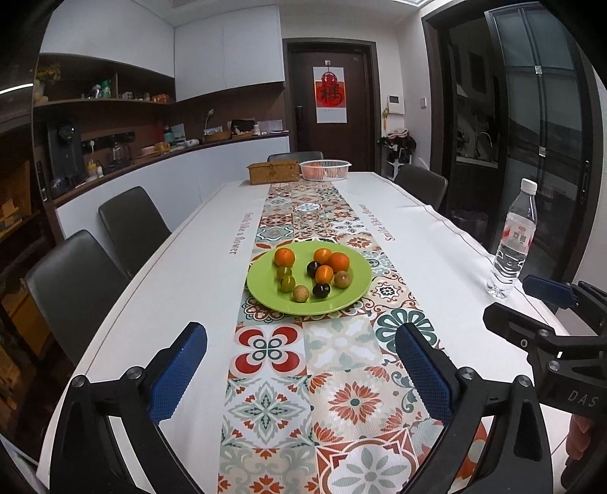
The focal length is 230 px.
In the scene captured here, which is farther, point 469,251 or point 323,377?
point 469,251

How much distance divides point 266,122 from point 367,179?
1423 mm

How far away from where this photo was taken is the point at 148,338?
306 millimetres

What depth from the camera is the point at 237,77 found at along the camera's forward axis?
59.44 inches

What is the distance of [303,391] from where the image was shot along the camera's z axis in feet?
0.78

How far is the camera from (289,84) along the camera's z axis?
5.994 feet

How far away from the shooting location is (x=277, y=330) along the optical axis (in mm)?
324

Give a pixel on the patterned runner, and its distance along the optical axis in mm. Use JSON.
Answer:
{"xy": [273, 398], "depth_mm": 229}

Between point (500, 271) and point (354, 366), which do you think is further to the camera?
point (500, 271)

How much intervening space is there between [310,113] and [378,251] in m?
2.24

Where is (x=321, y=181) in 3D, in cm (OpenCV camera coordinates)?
(9.9, -36.9, 108.8)

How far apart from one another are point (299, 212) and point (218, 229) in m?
0.26

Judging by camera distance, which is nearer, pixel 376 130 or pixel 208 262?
pixel 208 262

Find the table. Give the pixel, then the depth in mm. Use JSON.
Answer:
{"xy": [182, 266], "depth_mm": 497}

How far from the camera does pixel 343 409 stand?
0.693ft

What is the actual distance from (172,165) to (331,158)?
165.9 cm

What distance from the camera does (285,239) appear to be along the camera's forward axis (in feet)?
1.86

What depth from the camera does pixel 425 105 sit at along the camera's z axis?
154.4cm

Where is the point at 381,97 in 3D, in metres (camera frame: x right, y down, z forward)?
(0.840, -1.669, 1.905)
